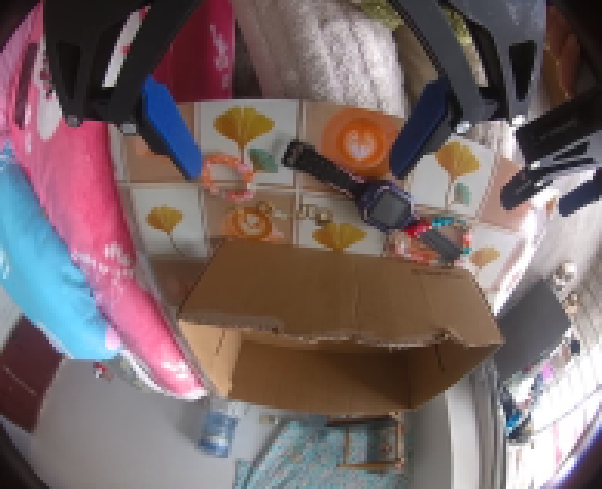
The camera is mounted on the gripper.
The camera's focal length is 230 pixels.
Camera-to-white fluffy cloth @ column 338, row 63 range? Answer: 142 mm.
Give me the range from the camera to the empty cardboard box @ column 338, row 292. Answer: 188 mm.
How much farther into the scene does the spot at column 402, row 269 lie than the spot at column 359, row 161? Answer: 38 mm.
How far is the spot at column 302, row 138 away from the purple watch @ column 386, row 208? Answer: 92 mm.
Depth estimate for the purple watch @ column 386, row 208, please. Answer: 186 mm.
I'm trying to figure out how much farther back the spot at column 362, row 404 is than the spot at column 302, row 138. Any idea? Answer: 106 mm.
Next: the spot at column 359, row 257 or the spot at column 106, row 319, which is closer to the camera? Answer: The spot at column 359, row 257.
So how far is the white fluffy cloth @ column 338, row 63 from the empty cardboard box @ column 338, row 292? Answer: 192 mm.
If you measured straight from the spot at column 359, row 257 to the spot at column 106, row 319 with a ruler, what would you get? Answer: 520 mm.
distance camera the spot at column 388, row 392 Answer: 294 mm.
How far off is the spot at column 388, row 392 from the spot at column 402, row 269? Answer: 232 mm.
